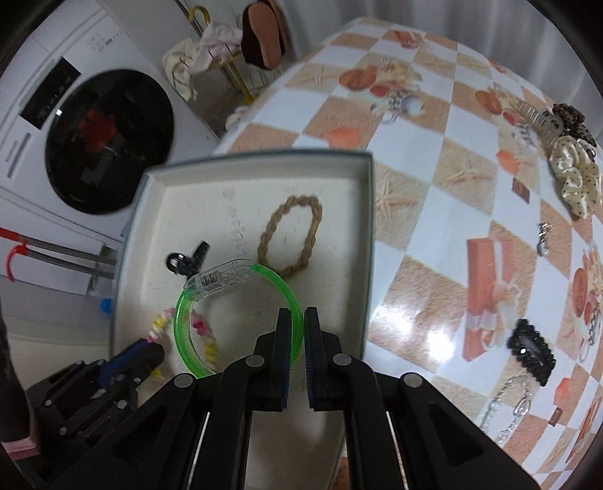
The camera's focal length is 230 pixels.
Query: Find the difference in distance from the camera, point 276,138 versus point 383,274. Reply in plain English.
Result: Point 276,138 is farther by 4.8 cm.
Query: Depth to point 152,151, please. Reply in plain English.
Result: 65.6 cm.
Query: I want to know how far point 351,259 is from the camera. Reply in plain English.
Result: Depth: 15.9 cm.
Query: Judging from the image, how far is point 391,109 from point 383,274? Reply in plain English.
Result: My estimate is 16.8 cm.
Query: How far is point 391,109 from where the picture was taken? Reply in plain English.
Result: Roughly 18.6 cm from the viewpoint.
